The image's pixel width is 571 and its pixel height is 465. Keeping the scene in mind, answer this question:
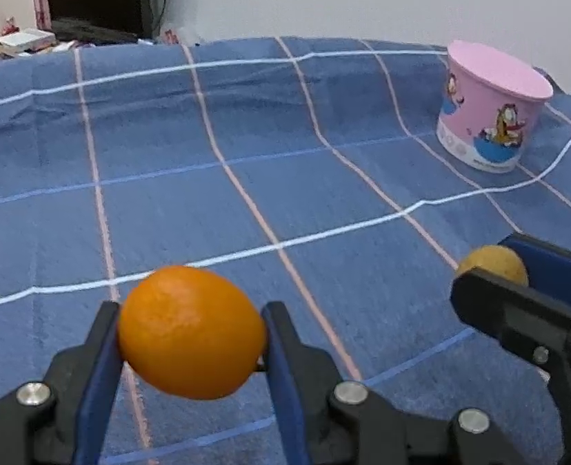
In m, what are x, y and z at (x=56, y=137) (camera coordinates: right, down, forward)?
(-0.162, -0.068, 0.263)

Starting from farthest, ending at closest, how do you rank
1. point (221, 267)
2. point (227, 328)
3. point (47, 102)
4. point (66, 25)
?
point (66, 25) > point (47, 102) > point (221, 267) > point (227, 328)

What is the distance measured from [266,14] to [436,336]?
1237 millimetres

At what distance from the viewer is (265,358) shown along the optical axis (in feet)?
0.351

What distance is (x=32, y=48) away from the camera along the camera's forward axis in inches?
60.58

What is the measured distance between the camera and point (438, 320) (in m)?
0.197

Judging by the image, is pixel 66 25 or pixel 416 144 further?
pixel 66 25

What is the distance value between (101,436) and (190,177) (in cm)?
21.4

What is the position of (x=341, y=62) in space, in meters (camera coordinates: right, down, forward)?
(0.054, -0.148, 0.351)

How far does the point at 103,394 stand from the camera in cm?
8.0

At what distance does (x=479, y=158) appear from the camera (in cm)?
32.8

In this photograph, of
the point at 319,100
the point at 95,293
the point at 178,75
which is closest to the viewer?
the point at 95,293

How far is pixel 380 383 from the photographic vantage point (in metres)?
0.169

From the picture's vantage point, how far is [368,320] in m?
0.195

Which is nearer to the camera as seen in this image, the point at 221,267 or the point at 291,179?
the point at 221,267

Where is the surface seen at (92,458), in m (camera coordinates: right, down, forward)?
(-0.035, 0.045, 0.067)

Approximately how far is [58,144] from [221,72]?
137mm

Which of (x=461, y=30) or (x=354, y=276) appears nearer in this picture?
(x=354, y=276)

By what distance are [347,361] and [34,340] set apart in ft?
0.455

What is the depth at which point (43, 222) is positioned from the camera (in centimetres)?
21.8

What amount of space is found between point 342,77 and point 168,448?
0.314 meters

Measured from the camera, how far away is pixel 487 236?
0.258 meters

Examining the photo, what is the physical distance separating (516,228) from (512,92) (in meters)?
0.100
